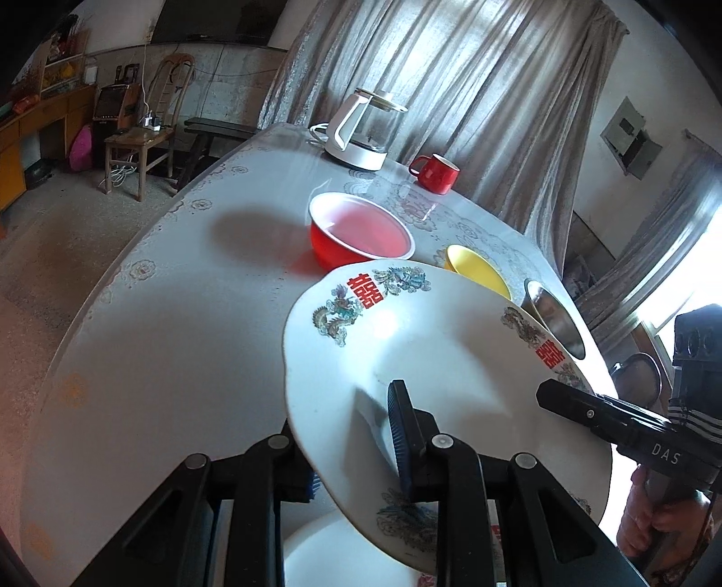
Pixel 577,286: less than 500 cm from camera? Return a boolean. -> true
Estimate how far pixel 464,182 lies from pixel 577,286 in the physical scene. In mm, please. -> 1620 mm
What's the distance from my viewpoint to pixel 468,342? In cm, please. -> 18.2 cm
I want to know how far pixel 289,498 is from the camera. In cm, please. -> 6.4 cm
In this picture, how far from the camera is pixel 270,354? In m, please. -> 0.199 m
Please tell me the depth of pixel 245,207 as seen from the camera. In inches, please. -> 11.8 in
